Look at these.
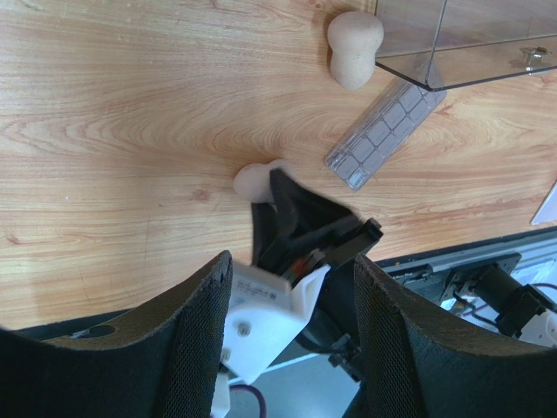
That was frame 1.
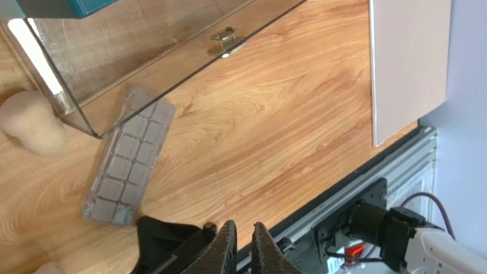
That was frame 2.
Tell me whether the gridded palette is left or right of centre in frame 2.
left
